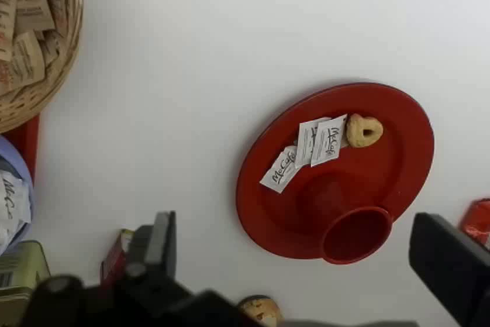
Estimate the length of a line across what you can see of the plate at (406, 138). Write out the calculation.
Real size ≈ 25.6 cm
Opposite edges: (238, 214), (428, 120)
Size in the image = sqrt((428 - 238)^2 + (214 - 120)^2) = 212 px
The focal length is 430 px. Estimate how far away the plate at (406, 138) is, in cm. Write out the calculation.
Distance from the camera = focal length * real size / size in the image = 430 * 25.6 / 212 = 51.9 cm
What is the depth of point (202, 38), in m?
0.426
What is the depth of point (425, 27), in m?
0.462
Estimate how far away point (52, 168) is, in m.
0.473
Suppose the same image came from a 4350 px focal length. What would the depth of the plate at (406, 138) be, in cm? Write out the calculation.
Distance from the camera = focal length * real size / size in the image = 4350 * 25.6 / 212 = 525.3 cm
